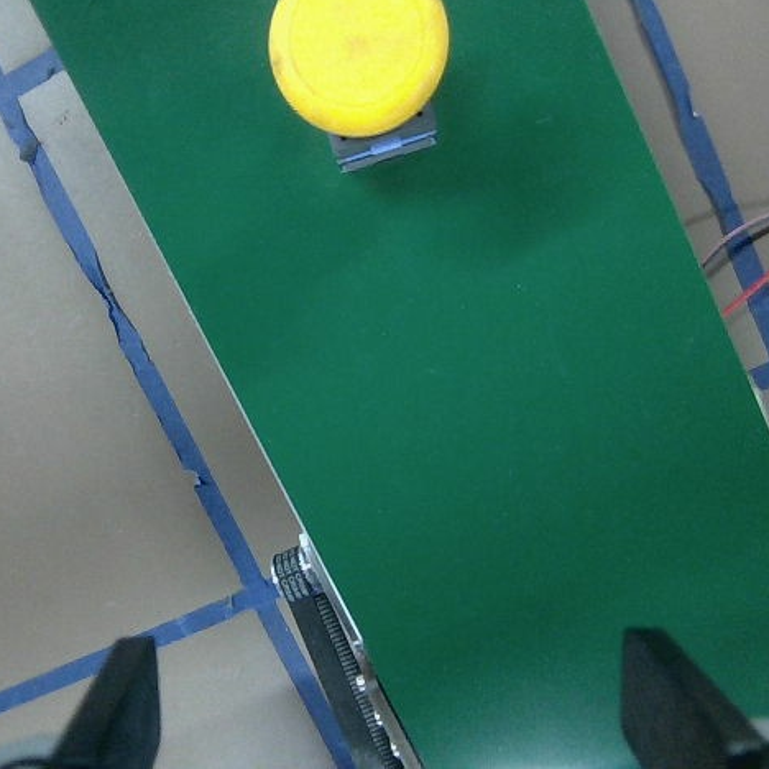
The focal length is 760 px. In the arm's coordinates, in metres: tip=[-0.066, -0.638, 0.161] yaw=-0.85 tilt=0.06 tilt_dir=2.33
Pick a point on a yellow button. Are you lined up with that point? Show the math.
Yellow button: at (359, 55)
Spot straight below the gripper: (382, 517)
Gap right in the image ≈ -0.004 m
Gap up in the image ≈ 0.130 m
Image right, in the arm's axes = (cos(yaw), sin(yaw)) = (cos(-0.85), sin(-0.85)) = (0.660, -0.751)
Image up, in the arm's axes = (-sin(yaw), cos(yaw)) = (0.751, 0.660)
Move = gap right × image right + gap up × image up = -0.004 × (0.660, -0.751) + 0.130 × (0.751, 0.660) = (0.095, 0.089) m
Goal = tip + move = (-0.066, -0.638) + (0.095, 0.089) = (0.029, -0.549) m
Length of the move = √(0.095² + 0.089²) = 0.130 m
Lined up (within 0.02 m)? 0.130 ≥ 0.02, so no
